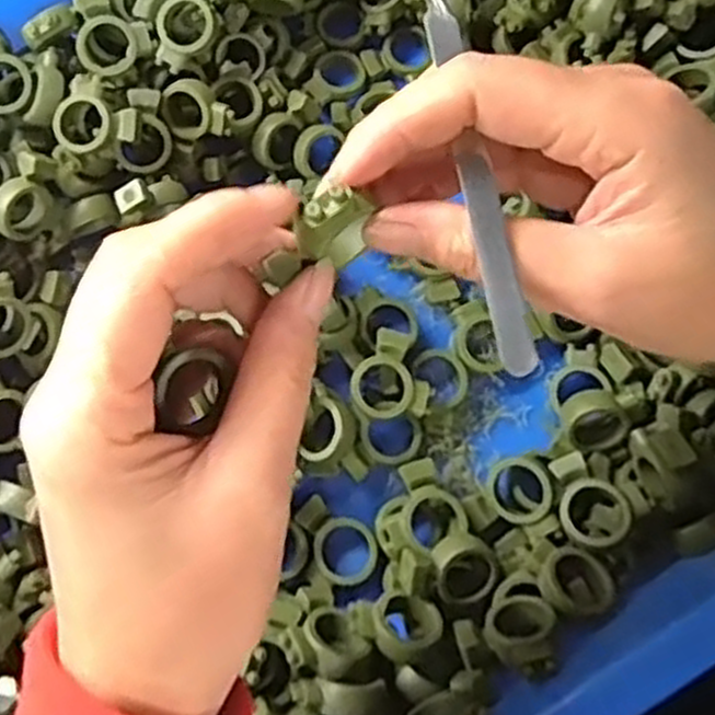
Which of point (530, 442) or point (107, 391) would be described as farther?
point (530, 442)

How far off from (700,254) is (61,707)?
0.640 ft

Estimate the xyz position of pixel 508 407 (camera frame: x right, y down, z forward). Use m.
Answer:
(0.065, 0.019, 0.395)

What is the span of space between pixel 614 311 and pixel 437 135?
65 mm

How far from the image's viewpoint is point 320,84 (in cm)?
40.2

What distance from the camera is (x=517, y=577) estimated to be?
1.194 ft

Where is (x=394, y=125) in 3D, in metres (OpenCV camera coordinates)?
(0.010, -0.063, 0.223)

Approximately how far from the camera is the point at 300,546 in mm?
374

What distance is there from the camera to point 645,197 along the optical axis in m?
0.220

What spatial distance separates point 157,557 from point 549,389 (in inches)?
8.89

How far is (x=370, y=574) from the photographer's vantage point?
374 mm

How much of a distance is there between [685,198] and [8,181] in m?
0.267

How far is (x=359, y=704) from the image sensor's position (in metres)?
0.335

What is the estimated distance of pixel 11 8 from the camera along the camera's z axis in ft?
1.156

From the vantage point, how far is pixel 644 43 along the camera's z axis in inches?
14.64

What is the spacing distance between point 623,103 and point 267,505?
0.134 m

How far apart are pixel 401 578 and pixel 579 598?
68mm

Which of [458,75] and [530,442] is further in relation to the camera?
[530,442]

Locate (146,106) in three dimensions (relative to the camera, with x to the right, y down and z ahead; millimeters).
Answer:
(-95, -112, 357)

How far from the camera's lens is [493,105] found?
0.707ft
